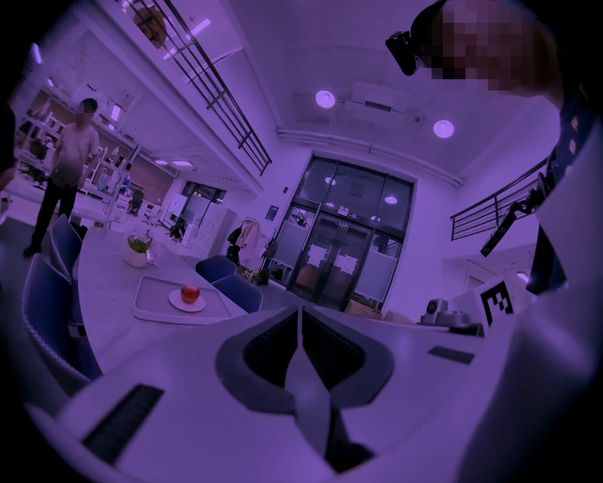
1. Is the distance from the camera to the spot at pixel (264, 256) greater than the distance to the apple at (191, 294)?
Yes.
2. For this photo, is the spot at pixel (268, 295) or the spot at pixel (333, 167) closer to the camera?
The spot at pixel (268, 295).
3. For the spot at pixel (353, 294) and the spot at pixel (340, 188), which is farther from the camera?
The spot at pixel (340, 188).
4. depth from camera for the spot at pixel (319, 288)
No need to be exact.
About 3.9 m.
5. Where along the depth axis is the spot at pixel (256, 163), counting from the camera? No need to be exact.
About 4.0 m.
